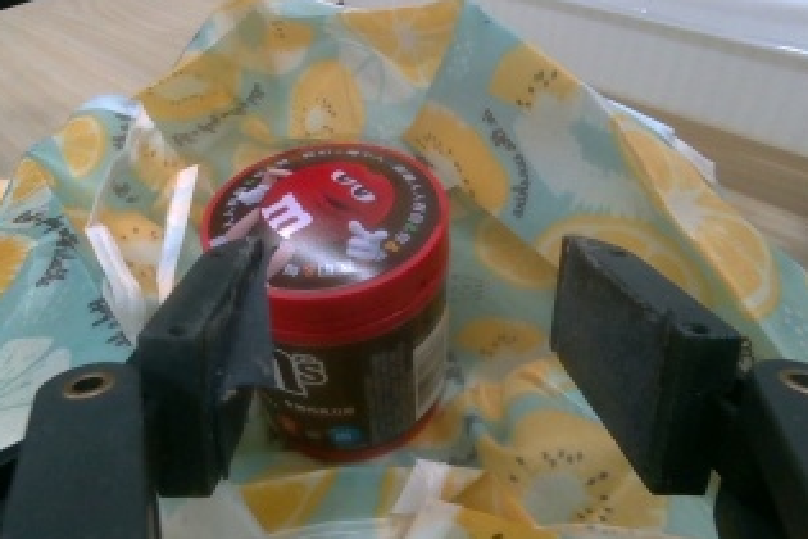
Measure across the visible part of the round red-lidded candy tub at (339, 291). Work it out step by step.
Real span ~ 8.8 cm
Opposite edges: (325, 145), (325, 453)
Span in the image = 453 - 145 = 308 px
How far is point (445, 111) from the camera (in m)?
0.171
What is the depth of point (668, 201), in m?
0.131
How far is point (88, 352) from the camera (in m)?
0.126
